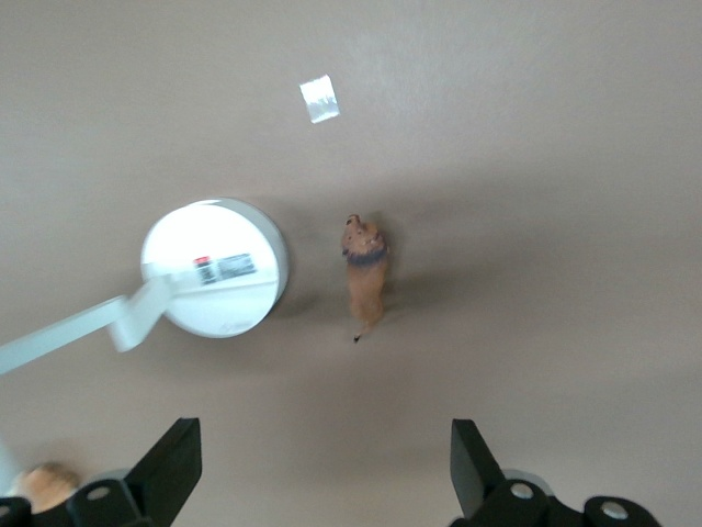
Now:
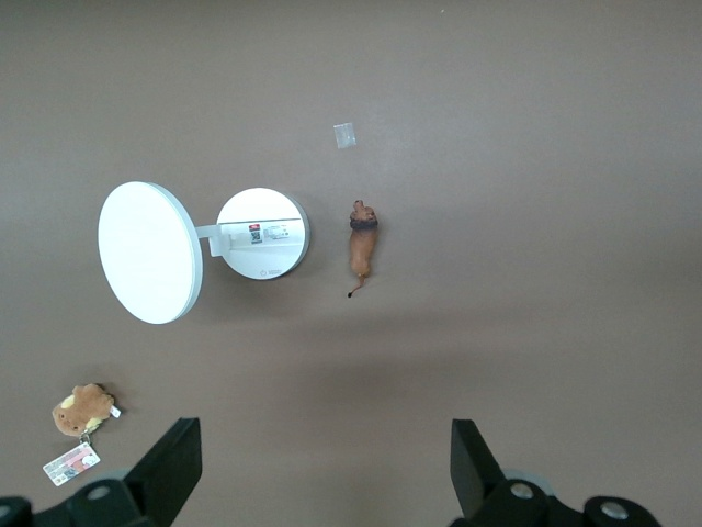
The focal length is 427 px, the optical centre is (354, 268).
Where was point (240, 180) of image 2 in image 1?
[172, 188]
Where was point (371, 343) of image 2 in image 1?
[393, 395]
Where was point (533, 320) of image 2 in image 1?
[629, 350]
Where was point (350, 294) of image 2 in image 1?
[357, 338]
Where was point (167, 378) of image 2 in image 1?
[134, 451]
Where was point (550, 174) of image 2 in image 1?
[666, 127]
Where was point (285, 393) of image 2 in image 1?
[287, 461]
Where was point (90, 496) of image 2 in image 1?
on the gripper
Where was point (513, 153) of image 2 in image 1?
[603, 98]
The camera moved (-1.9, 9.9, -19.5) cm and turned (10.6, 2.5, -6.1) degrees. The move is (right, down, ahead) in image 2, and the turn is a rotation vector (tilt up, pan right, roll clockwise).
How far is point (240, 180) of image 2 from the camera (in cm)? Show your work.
Same point in image 1: (172, 188)
Lens distortion: small
With the camera's turn undone = (172, 188) rotated by (-10.6, -2.5, 6.1) degrees = (159, 247)
Parallax in x = 159 - 240 = -81 px
Pixels from centre = 159 - 354 = -195 px
Depth = (focal length * move right - pixels from centre * move ahead) / parallax = (427 * (-1.9) - (-195) * (-19.5)) / (-81) = (-811.3 - 3802.5) / (-81) = -4613.8 / (-81) = 57.0 cm
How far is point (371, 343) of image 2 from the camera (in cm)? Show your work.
Same point in image 1: (393, 395)
Lens distortion: small
With the camera's turn undone = (393, 395) rotated by (-10.6, -2.5, 6.1) degrees = (357, 489)
Parallax in y = 489 - 343 = 146 px
Pixels from centre = 489 - 268 = 221 px
Depth = (focal length * move down - pixels from centre * move ahead) / parallax = (427 * 9.9 - 221 * (-19.5)) / 146 = (4227.3 - (-4309.5)) / 146 = 8536.8 / 146 = 58.5 cm
